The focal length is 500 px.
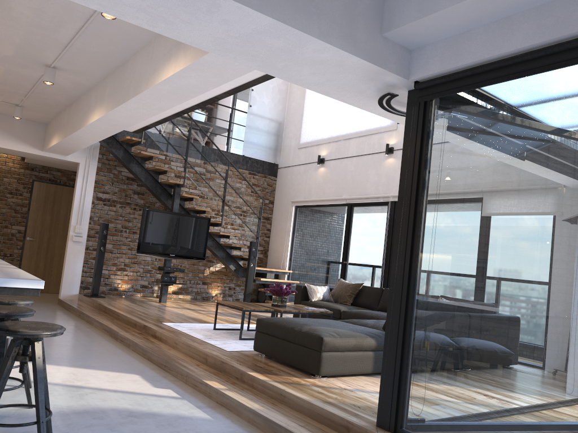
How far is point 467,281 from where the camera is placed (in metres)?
2.65

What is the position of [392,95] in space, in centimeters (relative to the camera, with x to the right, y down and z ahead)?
(63, -79, 305)

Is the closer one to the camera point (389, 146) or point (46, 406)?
point (46, 406)

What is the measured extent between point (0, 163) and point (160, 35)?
6.58 metres

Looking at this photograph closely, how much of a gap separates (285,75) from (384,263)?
5204mm

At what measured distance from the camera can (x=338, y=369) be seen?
13.5ft

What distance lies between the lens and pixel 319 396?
3.49 meters

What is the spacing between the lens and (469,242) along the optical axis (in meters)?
2.67

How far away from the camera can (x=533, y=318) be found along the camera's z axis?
7.69 ft

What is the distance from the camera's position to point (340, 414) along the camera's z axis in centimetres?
312

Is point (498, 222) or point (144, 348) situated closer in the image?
point (498, 222)

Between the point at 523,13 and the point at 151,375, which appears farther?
the point at 151,375

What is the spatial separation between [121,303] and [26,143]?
293 cm

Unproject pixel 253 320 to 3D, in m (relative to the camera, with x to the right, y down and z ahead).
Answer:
(-0.53, 1.41, 7.33)

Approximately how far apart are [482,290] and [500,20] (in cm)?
137

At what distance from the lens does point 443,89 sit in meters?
2.82

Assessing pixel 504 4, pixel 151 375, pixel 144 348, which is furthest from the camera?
pixel 144 348

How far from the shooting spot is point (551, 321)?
2.28m

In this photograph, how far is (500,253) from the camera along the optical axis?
252 cm

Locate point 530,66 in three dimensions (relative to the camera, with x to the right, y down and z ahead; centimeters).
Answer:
(117, -76, 242)

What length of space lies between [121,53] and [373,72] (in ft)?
9.21

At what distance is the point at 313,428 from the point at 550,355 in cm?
150

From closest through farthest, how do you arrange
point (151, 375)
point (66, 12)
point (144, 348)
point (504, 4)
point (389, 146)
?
1. point (504, 4)
2. point (66, 12)
3. point (151, 375)
4. point (144, 348)
5. point (389, 146)
